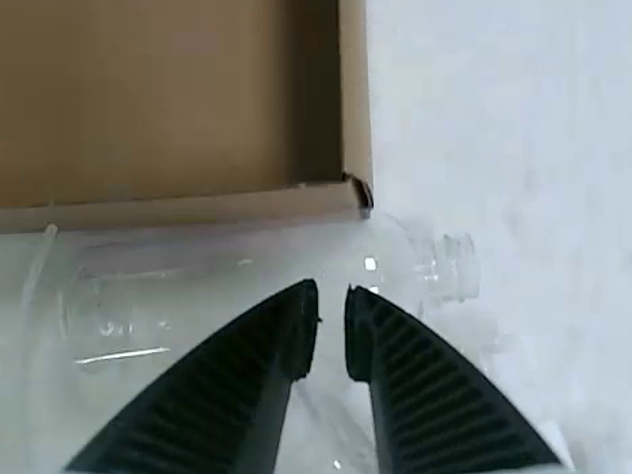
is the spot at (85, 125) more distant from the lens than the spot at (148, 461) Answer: Yes
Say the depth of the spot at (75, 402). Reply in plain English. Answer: The spot at (75, 402) lies at roughly 21.5 cm from the camera.
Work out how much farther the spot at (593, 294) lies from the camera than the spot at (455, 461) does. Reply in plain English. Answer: Compared with the spot at (455, 461), the spot at (593, 294) is farther from the lens by 11.2 cm.
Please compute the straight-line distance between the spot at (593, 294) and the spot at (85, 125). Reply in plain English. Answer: The vector from the spot at (593, 294) to the spot at (85, 125) has a length of 18.8 cm.
